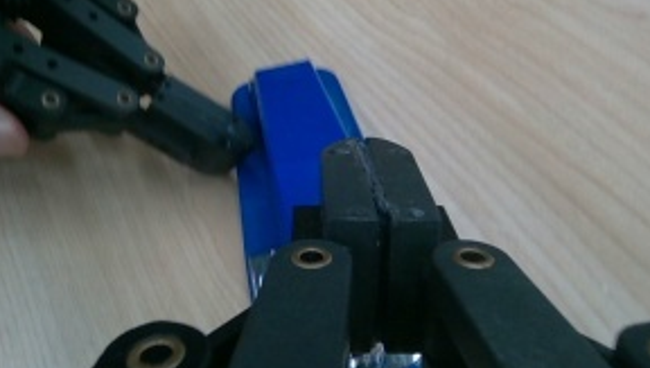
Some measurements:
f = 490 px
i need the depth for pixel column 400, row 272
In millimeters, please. In camera coordinates, pixel column 400, row 272 has a depth of 79 millimeters.
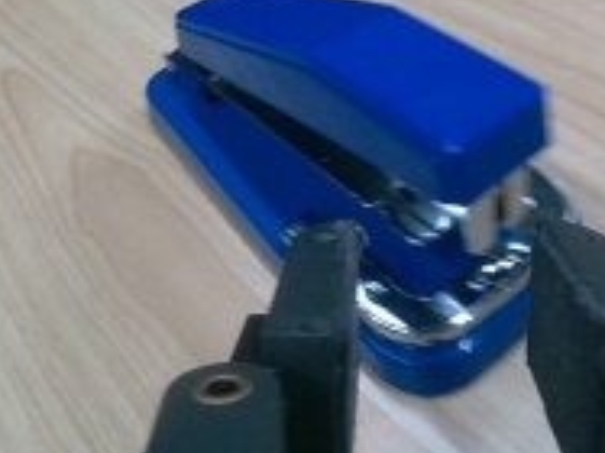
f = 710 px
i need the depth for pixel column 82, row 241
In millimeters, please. In camera coordinates, pixel column 82, row 241 has a depth of 195 millimeters.
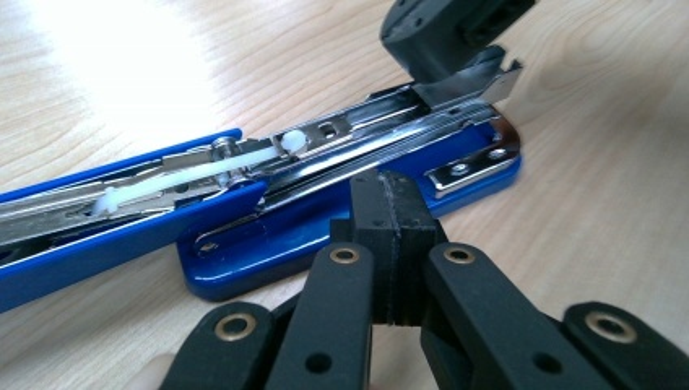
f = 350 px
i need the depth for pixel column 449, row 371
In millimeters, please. In camera coordinates, pixel column 449, row 371 has a depth of 50 millimeters.
